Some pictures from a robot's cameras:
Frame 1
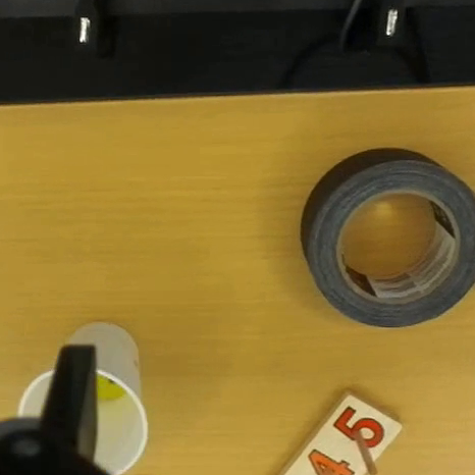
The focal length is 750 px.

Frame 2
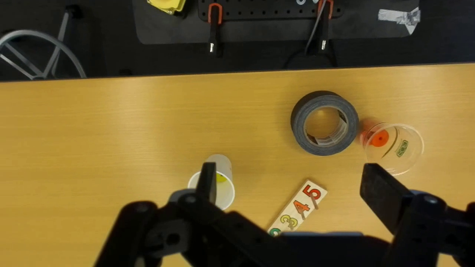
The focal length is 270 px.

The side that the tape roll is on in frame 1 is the right.
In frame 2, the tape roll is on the right.
